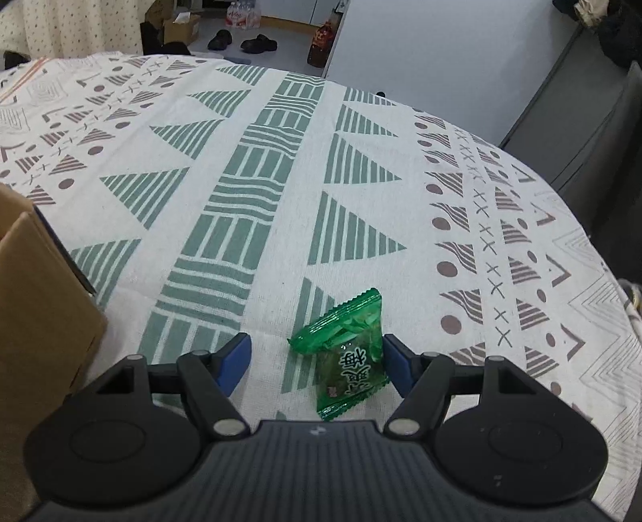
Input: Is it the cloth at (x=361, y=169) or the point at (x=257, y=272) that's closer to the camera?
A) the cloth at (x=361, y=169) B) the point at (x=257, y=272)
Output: B) the point at (x=257, y=272)
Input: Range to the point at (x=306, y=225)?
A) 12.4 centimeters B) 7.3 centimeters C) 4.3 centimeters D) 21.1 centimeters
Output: D) 21.1 centimeters
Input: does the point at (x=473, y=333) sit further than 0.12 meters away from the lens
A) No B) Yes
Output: B) Yes
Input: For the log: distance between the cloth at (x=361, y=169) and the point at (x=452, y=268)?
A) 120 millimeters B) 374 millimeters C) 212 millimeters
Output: A) 120 millimeters
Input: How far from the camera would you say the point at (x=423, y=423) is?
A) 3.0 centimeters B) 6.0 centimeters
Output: B) 6.0 centimeters
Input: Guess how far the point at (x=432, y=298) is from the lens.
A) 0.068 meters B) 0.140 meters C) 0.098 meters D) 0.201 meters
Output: D) 0.201 meters
